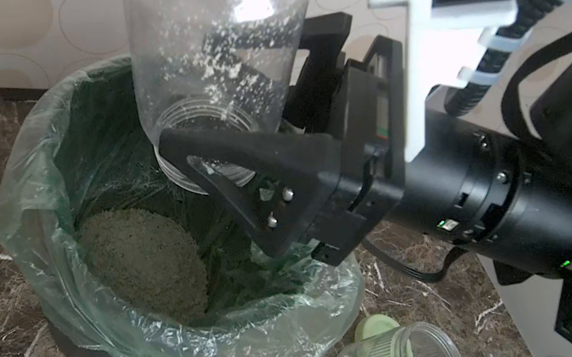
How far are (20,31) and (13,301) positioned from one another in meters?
0.309

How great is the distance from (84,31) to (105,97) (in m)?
0.281

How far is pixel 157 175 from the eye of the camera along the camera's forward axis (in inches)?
16.08

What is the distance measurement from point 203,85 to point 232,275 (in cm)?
26.7

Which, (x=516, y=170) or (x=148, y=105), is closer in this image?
(x=148, y=105)

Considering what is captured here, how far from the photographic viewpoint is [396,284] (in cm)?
66.2

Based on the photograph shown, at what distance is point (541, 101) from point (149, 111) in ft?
0.567

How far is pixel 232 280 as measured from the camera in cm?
39.2

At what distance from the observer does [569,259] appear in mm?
218

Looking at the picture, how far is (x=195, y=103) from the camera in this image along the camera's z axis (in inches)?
6.57

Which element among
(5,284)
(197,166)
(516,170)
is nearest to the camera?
(197,166)

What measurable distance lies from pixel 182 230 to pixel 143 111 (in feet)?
0.984

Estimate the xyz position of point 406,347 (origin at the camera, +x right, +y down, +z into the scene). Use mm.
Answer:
(115, 160, 442)

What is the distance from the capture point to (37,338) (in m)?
0.366

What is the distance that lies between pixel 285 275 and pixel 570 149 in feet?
0.510

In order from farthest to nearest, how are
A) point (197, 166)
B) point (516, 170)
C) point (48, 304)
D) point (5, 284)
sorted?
point (5, 284), point (48, 304), point (516, 170), point (197, 166)

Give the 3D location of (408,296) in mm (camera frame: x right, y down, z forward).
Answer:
(174, 167, 661)

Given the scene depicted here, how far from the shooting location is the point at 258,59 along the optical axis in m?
0.155

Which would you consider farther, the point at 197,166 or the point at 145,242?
the point at 145,242

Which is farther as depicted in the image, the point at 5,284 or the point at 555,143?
the point at 5,284

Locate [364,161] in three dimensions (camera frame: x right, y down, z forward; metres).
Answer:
(0.028, -0.006, 0.170)

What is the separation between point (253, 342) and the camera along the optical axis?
0.747 feet

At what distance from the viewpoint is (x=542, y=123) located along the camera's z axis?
0.203 metres
